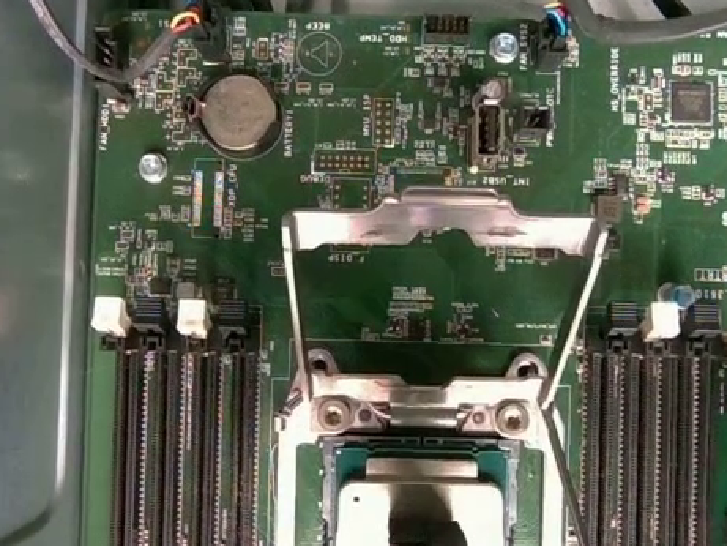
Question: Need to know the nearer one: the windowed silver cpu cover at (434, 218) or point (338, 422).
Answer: the windowed silver cpu cover at (434, 218)

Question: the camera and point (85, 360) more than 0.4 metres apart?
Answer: no

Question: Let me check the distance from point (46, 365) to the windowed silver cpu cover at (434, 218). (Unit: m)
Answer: 0.106 metres

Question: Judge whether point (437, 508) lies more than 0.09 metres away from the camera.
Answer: yes

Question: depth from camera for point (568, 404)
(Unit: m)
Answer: 0.162 metres

